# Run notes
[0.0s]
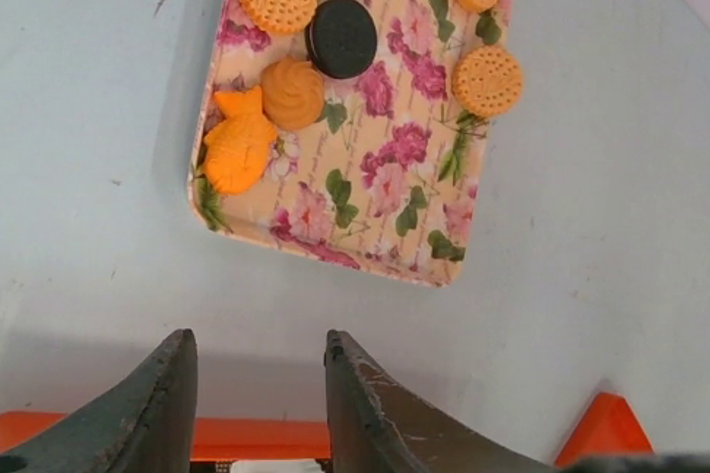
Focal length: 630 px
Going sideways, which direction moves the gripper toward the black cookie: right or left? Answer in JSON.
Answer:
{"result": "right"}
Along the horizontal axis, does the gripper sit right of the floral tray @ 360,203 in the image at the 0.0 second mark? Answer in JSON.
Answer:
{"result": false}
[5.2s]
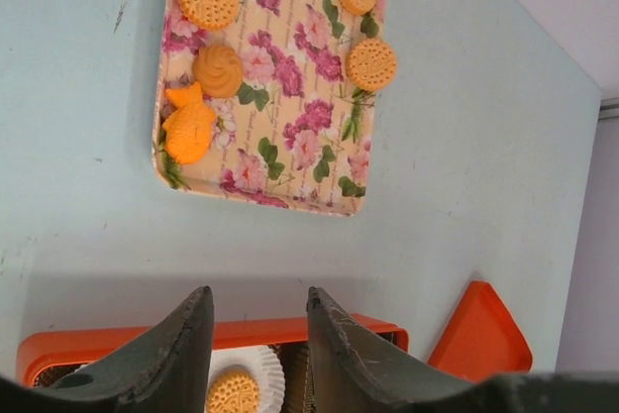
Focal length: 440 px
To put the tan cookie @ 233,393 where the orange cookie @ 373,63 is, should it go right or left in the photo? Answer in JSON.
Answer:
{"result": "right"}
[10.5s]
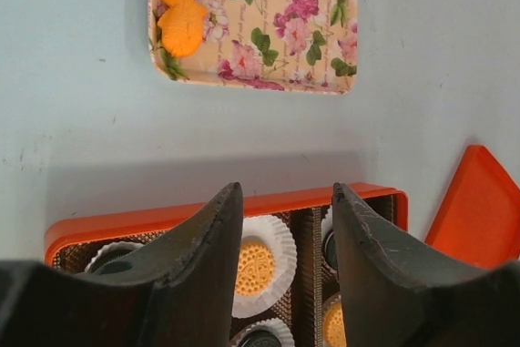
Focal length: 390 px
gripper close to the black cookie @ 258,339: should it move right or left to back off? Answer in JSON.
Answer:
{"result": "right"}
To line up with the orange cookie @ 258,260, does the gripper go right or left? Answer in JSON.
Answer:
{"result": "left"}
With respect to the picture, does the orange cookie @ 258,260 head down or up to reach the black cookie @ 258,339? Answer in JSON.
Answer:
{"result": "down"}
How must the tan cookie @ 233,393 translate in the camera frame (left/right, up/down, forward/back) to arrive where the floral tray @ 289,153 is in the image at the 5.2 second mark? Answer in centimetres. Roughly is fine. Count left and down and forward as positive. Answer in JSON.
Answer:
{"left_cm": -5, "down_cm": -20, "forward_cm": 3}
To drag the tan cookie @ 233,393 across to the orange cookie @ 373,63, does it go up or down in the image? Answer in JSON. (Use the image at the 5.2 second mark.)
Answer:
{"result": "up"}
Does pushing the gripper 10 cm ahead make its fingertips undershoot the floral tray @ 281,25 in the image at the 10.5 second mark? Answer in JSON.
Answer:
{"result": true}
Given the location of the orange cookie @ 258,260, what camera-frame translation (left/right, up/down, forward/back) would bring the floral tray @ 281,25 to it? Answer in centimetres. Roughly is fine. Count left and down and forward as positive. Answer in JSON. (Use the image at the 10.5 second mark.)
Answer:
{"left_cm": 2, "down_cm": 22, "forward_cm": -2}
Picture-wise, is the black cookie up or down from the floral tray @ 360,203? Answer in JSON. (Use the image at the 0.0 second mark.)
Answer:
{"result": "up"}
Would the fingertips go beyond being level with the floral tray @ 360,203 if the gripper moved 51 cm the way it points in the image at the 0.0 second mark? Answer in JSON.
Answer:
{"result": true}
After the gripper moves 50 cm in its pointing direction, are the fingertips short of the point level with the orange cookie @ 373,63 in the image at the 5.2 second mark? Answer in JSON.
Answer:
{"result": false}
